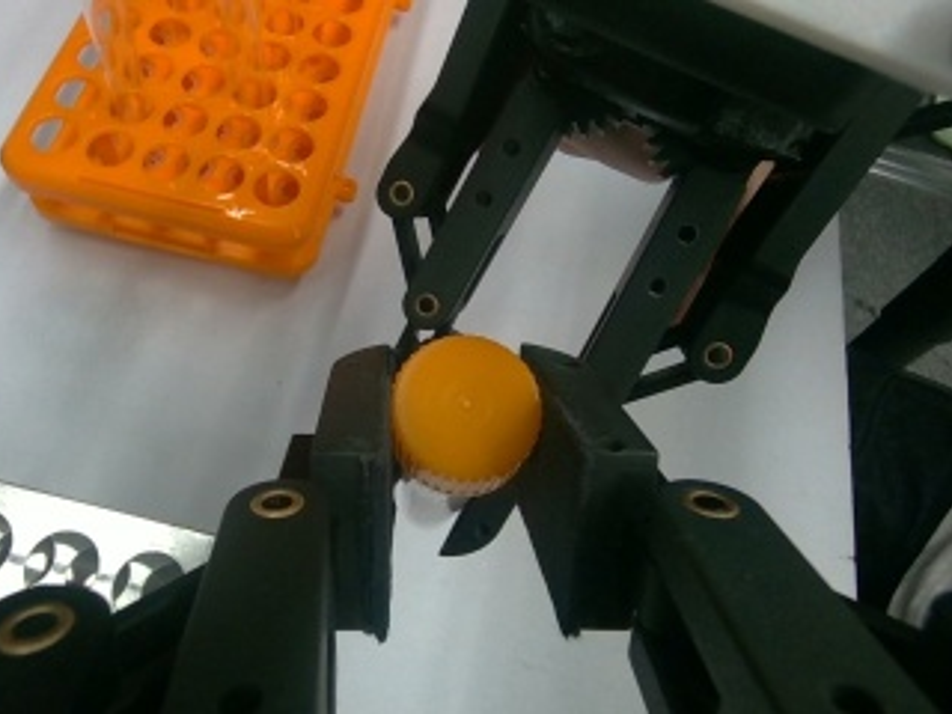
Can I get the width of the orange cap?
That'd be about 2.0 cm.
